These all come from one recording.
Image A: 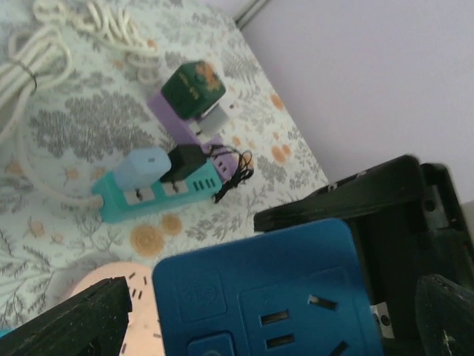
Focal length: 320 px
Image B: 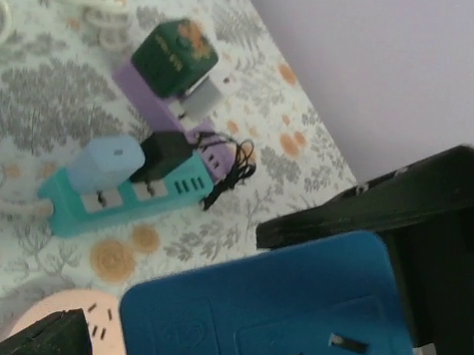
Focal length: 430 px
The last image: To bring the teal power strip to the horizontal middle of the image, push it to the right.
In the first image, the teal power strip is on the left.
